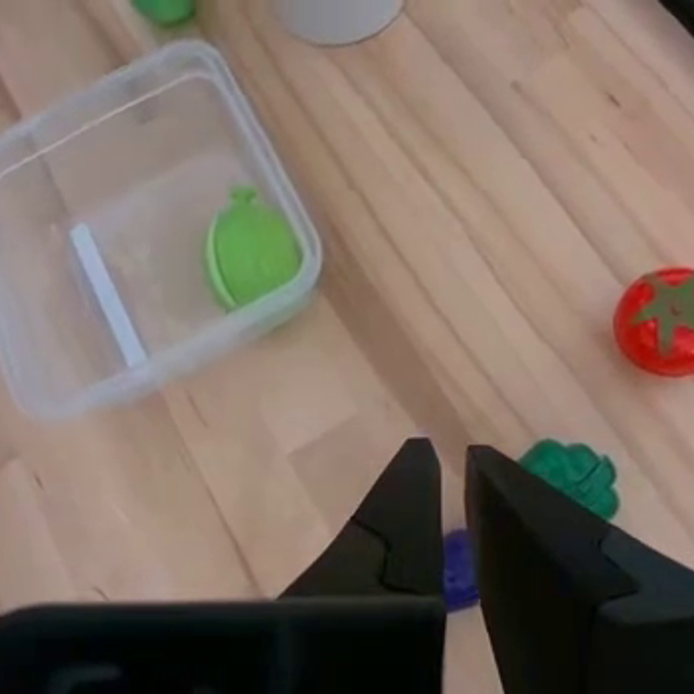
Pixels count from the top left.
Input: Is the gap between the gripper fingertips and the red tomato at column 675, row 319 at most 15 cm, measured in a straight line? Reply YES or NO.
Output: NO.
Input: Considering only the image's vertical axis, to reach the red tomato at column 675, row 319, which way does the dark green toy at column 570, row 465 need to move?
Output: Up.
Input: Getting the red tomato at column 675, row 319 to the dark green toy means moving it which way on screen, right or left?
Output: Left.
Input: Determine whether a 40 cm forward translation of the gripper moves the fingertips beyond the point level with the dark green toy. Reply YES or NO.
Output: YES.
